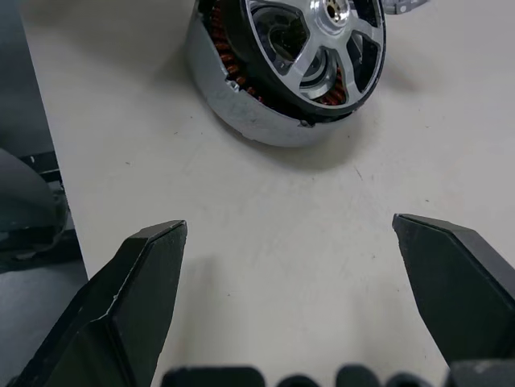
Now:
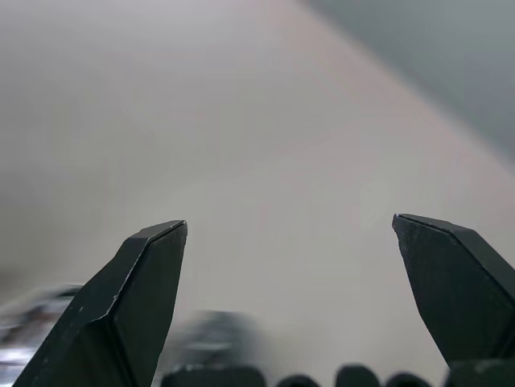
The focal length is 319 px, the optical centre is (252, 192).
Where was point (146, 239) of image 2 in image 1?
on the gripper
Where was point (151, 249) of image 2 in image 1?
on the gripper
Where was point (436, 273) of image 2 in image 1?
on the gripper
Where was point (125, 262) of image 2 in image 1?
on the gripper
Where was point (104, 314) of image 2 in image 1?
on the gripper
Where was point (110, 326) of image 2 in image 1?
on the gripper
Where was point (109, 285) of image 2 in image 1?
on the gripper
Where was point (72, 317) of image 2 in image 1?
on the gripper
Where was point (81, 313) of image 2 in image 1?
on the gripper
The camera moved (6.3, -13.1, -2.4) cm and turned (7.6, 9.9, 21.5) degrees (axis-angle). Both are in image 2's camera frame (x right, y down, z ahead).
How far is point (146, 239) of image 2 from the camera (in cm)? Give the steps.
In image 1: it moves with the camera, so can't triangulate
Estimated depth ≈ 7.8 cm
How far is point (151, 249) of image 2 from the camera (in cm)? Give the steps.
In image 1: it moves with the camera, so can't triangulate
Estimated depth ≈ 7.6 cm
